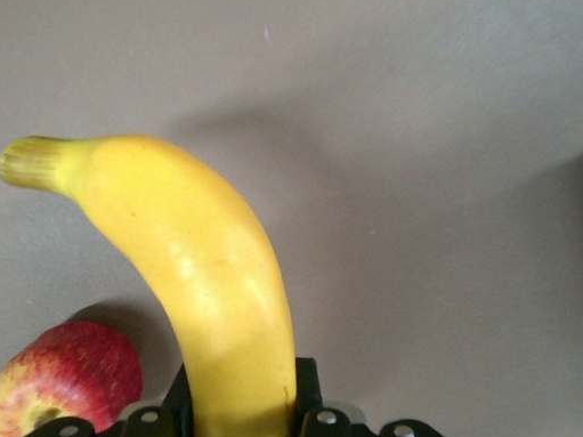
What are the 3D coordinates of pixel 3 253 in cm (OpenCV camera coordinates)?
(-17.1, 2.1, 25.4)

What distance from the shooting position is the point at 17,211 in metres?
0.25

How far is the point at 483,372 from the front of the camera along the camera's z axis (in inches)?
10.83

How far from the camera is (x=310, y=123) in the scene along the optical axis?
0.810 ft

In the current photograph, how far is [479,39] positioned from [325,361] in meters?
0.20

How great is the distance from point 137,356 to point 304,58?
20.1 centimetres

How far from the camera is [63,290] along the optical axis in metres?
0.26

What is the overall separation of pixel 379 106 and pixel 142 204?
0.541 feet

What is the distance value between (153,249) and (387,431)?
77 millimetres

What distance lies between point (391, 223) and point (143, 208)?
0.555 feet

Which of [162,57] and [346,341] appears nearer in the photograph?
[162,57]

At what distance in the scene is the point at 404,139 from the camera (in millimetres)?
250

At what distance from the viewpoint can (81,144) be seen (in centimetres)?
13.4

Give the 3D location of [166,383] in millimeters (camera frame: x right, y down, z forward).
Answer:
(-79, 104, 271)

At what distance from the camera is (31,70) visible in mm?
238

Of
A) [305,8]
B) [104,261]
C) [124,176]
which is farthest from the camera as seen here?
[104,261]

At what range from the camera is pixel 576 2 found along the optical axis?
0.789 feet

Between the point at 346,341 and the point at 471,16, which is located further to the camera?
the point at 346,341

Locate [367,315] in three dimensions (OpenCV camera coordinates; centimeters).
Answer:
(4.6, 5.8, 26.6)

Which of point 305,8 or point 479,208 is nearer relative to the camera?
point 305,8

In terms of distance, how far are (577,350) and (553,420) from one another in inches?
1.91

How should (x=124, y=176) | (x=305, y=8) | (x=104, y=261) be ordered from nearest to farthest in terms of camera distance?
(x=124, y=176), (x=305, y=8), (x=104, y=261)

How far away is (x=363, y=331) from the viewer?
26.8cm
